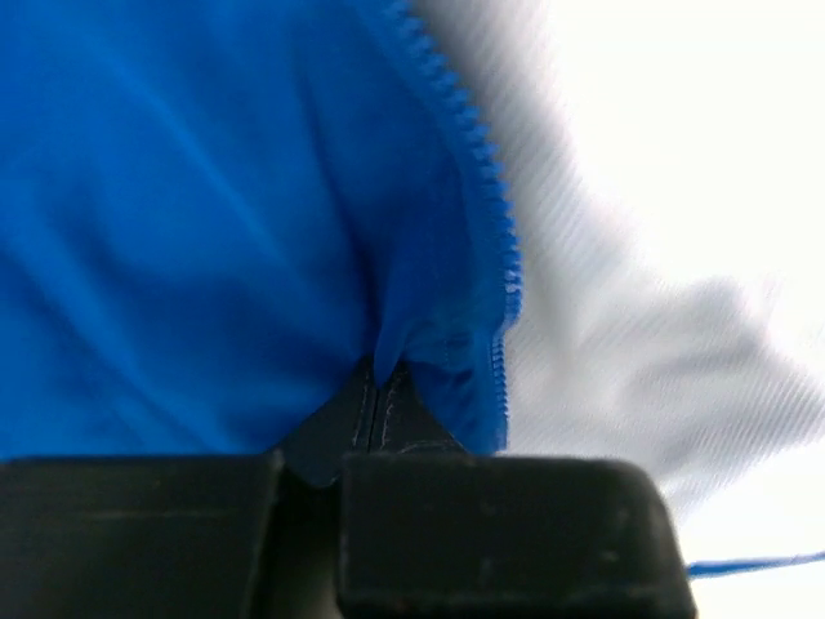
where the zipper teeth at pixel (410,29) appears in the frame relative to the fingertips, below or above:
above
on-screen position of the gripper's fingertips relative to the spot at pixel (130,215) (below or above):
below
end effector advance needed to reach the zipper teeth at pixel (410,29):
0.03 m
